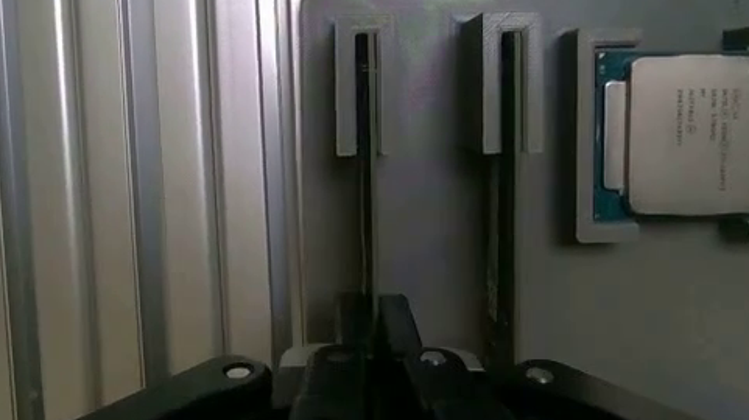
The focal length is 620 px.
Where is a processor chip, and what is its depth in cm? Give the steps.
Location: (699, 108)
Edges: (696, 216), (700, 55)
Size in pixels = sqrt((700 - 696)**2 + (216 - 55)**2) = 161 px
True size ~ 4.2 cm
Depth = focal length * true size / size in pixels = 620 * 4.2 / 161 = 16.2 cm
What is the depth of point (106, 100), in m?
0.18
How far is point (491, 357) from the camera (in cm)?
17.3
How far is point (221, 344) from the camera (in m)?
0.18
